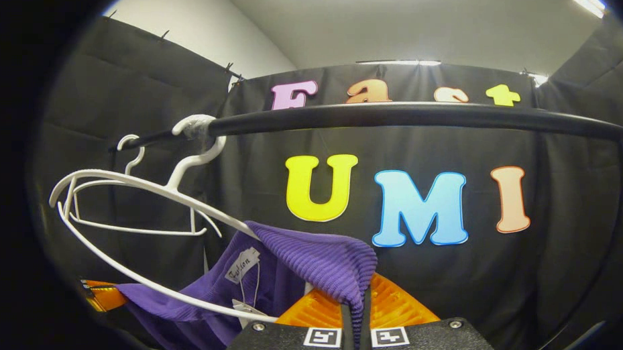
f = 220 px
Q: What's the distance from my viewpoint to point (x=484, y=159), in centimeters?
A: around 66.0 centimeters
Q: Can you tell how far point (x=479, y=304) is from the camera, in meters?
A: around 0.504 meters
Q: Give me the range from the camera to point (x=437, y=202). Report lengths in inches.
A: around 26.8 inches
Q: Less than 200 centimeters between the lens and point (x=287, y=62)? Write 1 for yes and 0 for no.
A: 0
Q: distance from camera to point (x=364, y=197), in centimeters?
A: around 81.0 centimeters
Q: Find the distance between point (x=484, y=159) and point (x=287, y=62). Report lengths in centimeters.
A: around 272.2 centimeters
